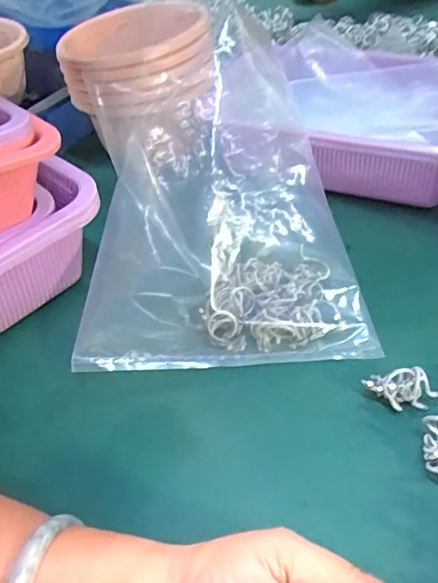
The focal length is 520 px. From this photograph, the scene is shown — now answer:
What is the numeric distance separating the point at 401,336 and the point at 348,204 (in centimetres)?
16.3

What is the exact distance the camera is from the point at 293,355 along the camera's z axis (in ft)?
1.245

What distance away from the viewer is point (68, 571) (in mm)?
226

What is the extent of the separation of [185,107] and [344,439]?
1.034 ft

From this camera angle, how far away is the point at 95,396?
1.195ft

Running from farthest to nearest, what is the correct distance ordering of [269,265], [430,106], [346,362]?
[430,106], [269,265], [346,362]

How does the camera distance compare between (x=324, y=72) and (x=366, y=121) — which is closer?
(x=366, y=121)

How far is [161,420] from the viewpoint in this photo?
1.157 feet

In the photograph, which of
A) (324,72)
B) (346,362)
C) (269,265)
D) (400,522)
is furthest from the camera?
(324,72)

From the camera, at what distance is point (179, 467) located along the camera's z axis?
330mm

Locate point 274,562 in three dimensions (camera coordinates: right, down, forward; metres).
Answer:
(0.021, 0.105, 0.206)

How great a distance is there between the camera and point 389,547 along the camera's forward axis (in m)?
0.290

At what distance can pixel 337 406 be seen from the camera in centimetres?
35.3

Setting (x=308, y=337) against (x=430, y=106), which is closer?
(x=308, y=337)

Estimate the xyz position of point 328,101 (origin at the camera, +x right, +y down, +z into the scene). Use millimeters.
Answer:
(116, -203, 558)

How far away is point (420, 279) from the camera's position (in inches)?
17.20

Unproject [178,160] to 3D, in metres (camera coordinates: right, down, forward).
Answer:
(-0.036, -0.119, 0.473)

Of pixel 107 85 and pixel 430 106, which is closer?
pixel 107 85

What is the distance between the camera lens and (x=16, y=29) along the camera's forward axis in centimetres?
66.4

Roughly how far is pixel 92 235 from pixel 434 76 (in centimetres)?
38.2

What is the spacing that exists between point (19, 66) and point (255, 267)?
0.442 meters

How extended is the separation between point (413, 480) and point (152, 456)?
0.158 metres

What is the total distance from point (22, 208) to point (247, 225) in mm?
180
